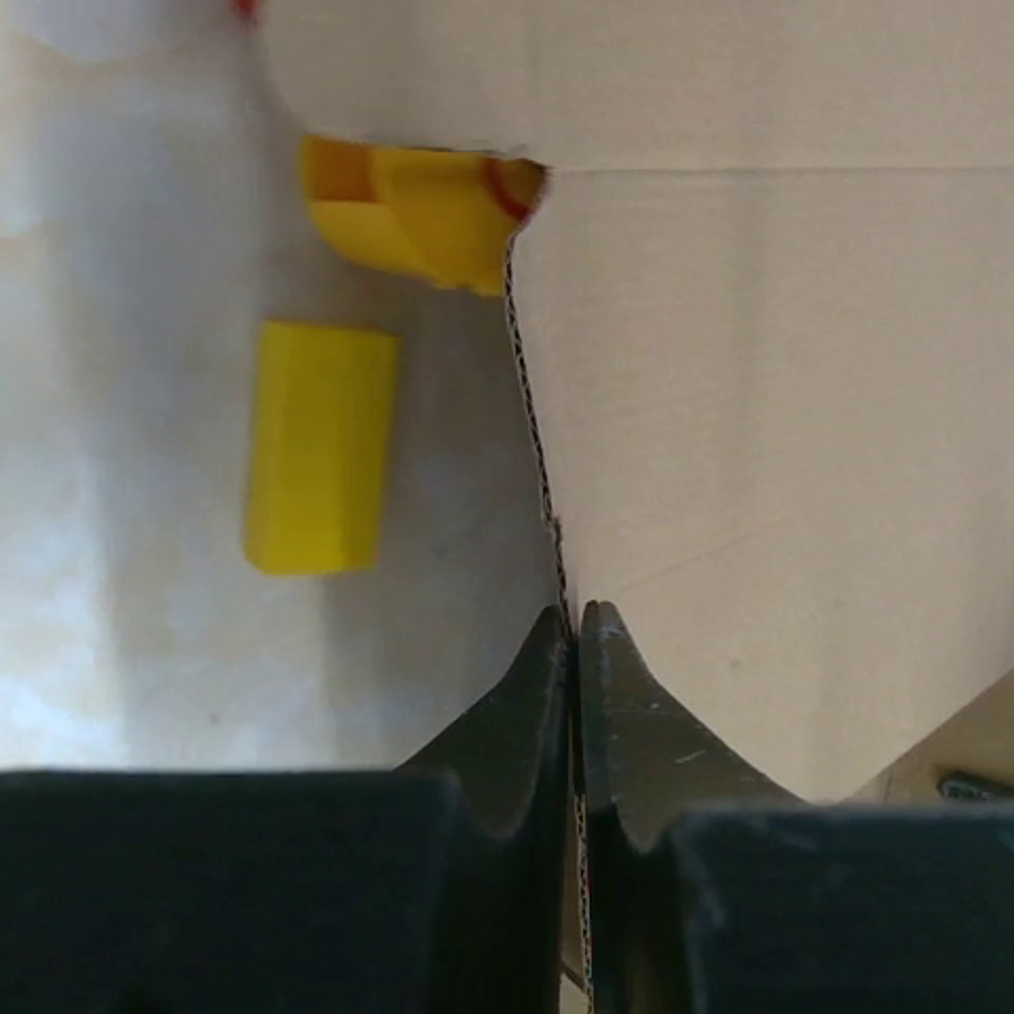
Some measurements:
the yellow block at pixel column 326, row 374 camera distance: 0.178 m
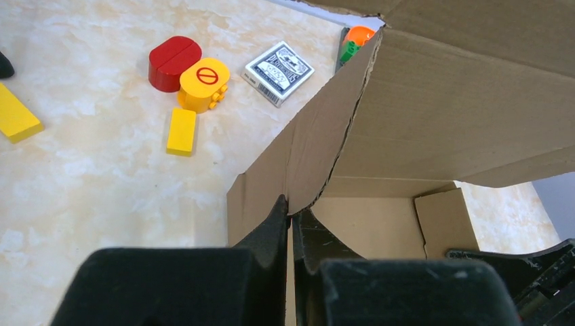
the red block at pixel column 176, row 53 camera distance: 0.318 m
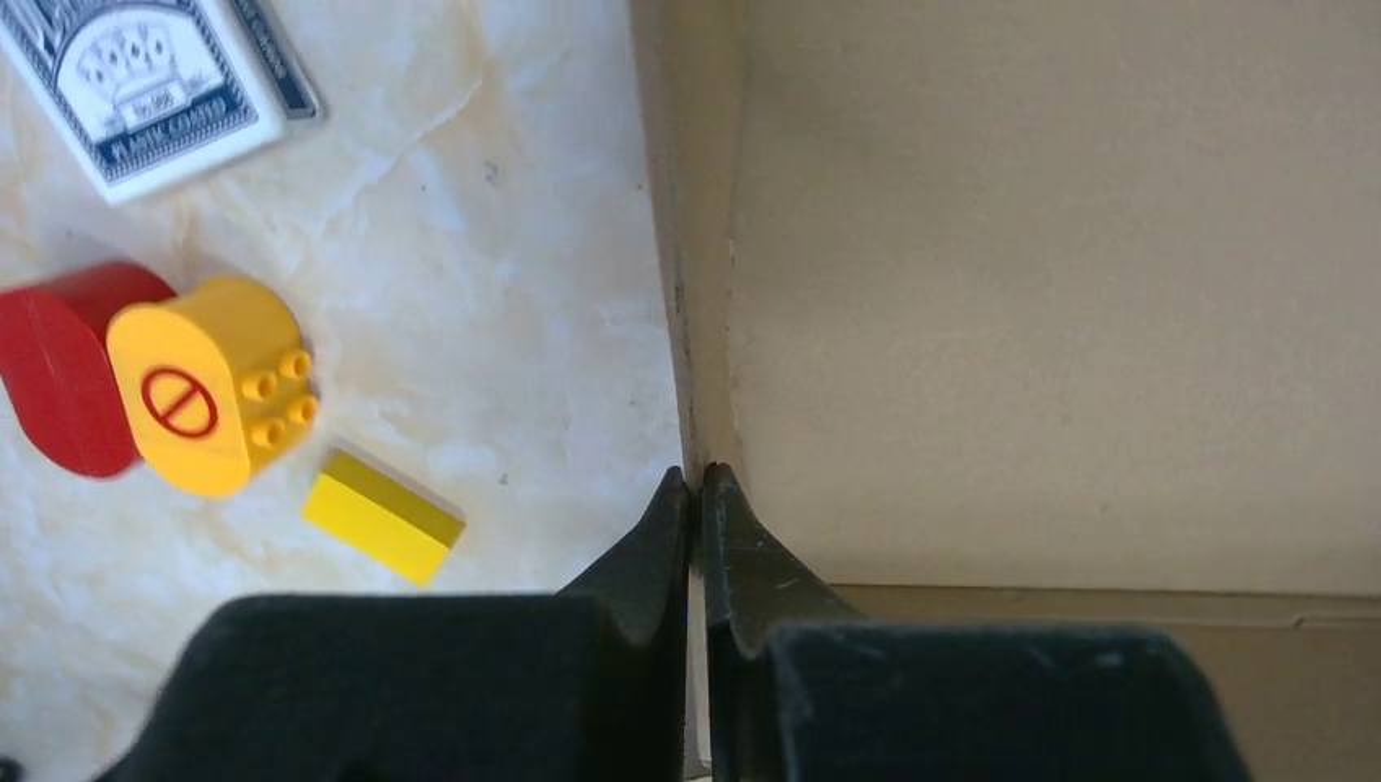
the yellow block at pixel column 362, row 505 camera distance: 0.237 m
